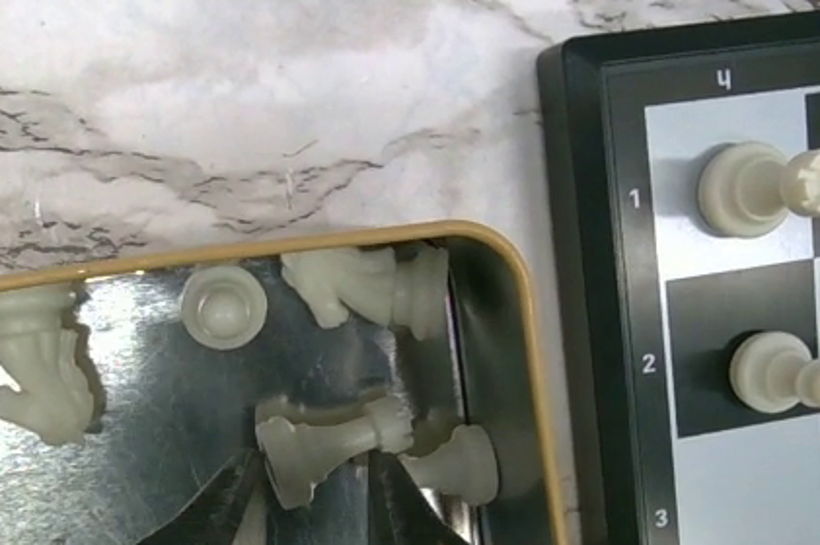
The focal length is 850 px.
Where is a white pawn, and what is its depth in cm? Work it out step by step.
Pixel: (782, 380)
Endpoints: (794, 335), (794, 405)
Apparent span = 405 − 335 = 70 px
True span ≈ 1.3 cm
Distance from the camera = focal length × true span ÷ apparent span = 850 × 1.3 ÷ 70 = 15.8 cm
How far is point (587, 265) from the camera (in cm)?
16.1
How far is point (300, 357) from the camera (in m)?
0.17
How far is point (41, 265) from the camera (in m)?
0.16
